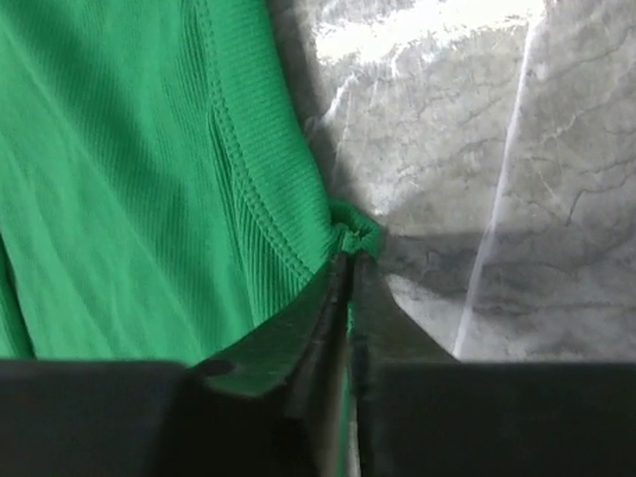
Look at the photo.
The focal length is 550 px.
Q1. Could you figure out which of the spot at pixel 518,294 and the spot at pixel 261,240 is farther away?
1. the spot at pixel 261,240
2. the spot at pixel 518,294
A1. 1. the spot at pixel 261,240

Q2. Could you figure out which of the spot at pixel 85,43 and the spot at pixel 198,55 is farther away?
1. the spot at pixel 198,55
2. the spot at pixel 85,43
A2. 2. the spot at pixel 85,43

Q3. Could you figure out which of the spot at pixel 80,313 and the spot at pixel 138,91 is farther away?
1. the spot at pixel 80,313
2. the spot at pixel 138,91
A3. 1. the spot at pixel 80,313

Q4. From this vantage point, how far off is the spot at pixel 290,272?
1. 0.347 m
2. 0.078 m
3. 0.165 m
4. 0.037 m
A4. 3. 0.165 m

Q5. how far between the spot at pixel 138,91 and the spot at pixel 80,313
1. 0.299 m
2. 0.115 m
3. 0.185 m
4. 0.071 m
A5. 2. 0.115 m

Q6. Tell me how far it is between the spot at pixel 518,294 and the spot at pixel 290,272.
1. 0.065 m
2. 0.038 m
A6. 1. 0.065 m

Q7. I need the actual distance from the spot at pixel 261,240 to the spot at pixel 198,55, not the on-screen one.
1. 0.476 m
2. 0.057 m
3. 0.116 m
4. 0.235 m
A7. 2. 0.057 m

